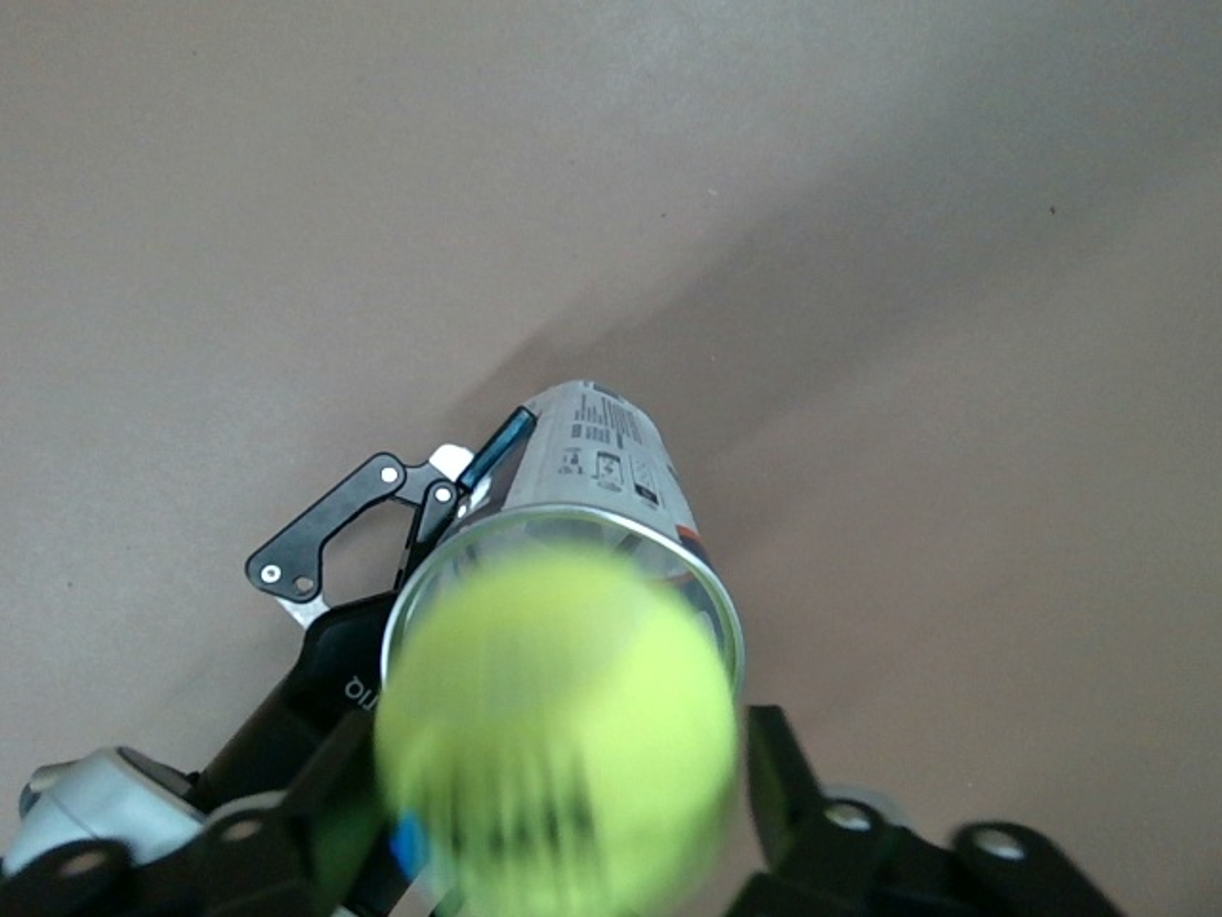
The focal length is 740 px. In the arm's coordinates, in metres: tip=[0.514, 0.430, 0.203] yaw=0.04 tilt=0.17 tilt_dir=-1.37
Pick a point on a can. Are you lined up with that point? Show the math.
Can: pixel (592, 478)
Where the gripper would land: (576, 467)
Offset right in the image ≈ 0.008 m
Offset up in the image ≈ 0.053 m
Image right, in the arm's axes = (cos(yaw), sin(yaw)) = (cos(0.04), sin(0.04)) = (0.999, 0.040)
Image up, in the arm's axes = (-sin(yaw), cos(yaw)) = (-0.040, 0.999)
Move = offset right * image right + offset up * image up = 0.008 * (0.999, 0.040) + 0.053 * (-0.040, 0.999) = (0.006, 0.053) m
Target = tip + move = (0.514, 0.430) + (0.006, 0.053) = (0.520, 0.483) m
Length of the move = sqrt(0.006^2 + 0.053^2) = 0.053 m
Lined up (within 0.02 m)? 0.053 >= 0.02, so no
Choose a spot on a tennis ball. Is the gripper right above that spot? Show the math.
Tennis ball: pixel (558, 726)
Where the gripper would land: (576, 467)
Offset right in the image ≈ 0.001 m
Offset up in the image ≈ 0.034 m (measured parallel to the ground, though from here the point appears below the landing spot)
Image right, in the arm's axes = (cos(yaw), sin(yaw)) = (cos(0.04), sin(0.04)) = (0.999, 0.040)
Image up, in the arm's axes = (-sin(yaw), cos(yaw)) = (-0.040, 0.999)
Move = offset right * image right + offset up * image up = 0.001 * (0.999, 0.040) + 0.034 * (-0.040, 0.999) = (0.000, 0.034) m
Target = tip + move = (0.514, 0.430) + (0.000, 0.034) = (0.514, 0.464) m
Length of the move = sqrt(0.000^2 + 0.034^2) = 0.034 m
Lined up (within 0.02 m)? 0.034 >= 0.02, so no
